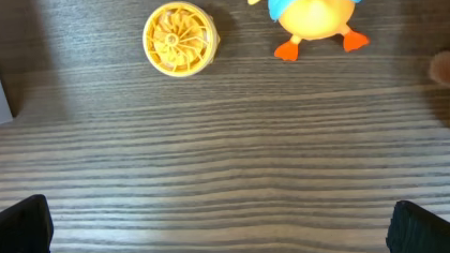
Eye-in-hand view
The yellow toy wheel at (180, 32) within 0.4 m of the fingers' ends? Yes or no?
Yes
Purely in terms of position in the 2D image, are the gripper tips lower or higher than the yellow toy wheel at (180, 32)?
Lower
